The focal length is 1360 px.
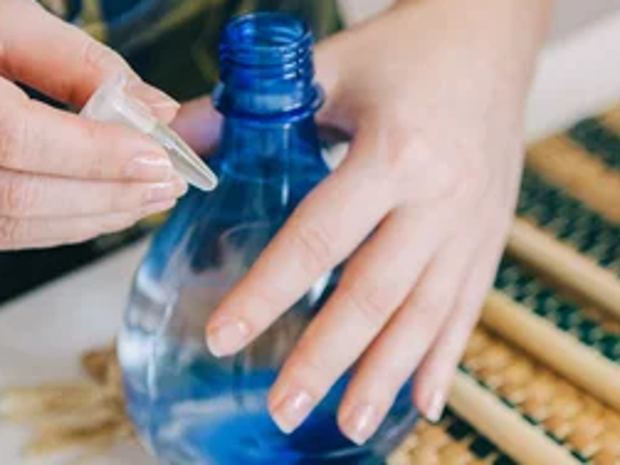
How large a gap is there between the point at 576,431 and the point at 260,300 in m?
0.19

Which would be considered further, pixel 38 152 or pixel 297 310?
pixel 297 310

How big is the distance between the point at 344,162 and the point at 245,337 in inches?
3.5

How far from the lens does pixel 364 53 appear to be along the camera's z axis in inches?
24.7

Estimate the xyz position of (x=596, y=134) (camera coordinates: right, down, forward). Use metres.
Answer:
(0.18, -0.06, 0.84)

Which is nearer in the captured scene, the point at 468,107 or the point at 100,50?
the point at 100,50

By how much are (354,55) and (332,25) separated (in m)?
0.30

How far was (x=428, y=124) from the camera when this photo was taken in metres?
0.60

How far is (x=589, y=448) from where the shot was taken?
24.5 inches

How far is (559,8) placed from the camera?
1.49 meters

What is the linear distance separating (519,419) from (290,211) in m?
0.15

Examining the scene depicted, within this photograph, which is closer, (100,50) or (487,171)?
(100,50)

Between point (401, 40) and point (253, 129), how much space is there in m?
0.11

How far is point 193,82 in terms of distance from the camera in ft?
2.74

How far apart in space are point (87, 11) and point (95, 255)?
15 centimetres

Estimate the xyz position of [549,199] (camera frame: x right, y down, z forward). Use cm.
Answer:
(14, -2, 79)

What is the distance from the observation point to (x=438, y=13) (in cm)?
65

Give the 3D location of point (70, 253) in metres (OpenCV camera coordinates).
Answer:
(-0.14, 0.01, 0.82)

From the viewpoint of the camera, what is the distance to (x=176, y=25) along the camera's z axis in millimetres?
811

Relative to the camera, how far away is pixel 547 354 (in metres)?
0.66

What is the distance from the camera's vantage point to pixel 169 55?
2.68 ft
